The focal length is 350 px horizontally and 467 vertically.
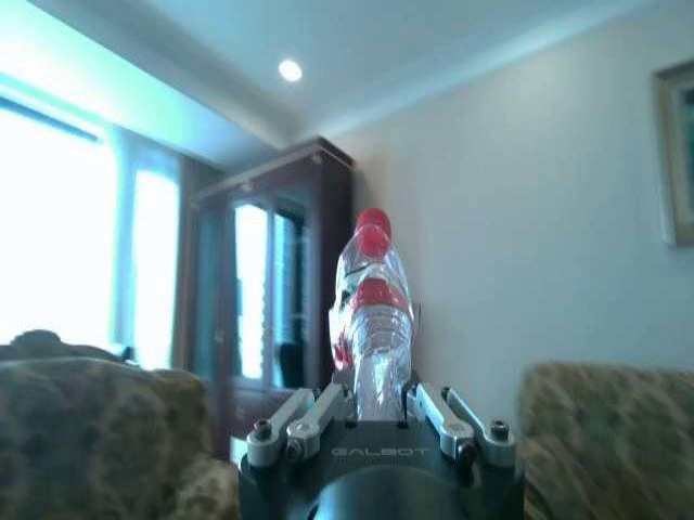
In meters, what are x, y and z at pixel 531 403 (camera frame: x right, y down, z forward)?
(0.638, 0.368, 1.237)

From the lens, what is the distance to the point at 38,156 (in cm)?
227.9

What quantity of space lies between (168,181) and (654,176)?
3027 mm

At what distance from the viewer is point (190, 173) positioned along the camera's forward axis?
113.80 inches

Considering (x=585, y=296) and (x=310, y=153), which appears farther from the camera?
(x=310, y=153)

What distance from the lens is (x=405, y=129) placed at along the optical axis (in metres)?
2.067

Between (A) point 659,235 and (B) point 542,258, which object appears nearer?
(A) point 659,235

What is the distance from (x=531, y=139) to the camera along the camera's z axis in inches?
65.53

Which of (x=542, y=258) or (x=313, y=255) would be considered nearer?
(x=542, y=258)

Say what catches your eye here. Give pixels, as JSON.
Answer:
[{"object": "bottle", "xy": [373, 314]}]

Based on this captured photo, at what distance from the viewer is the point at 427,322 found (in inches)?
74.77

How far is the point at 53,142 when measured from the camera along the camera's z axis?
2321mm

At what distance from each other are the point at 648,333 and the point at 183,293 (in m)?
2.847

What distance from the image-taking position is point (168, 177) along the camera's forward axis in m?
2.808

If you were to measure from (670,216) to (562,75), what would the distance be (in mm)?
637

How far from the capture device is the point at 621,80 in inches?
58.03

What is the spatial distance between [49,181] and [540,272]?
9.787 ft

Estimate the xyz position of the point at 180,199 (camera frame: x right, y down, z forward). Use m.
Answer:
(-1.387, -0.397, 2.850)
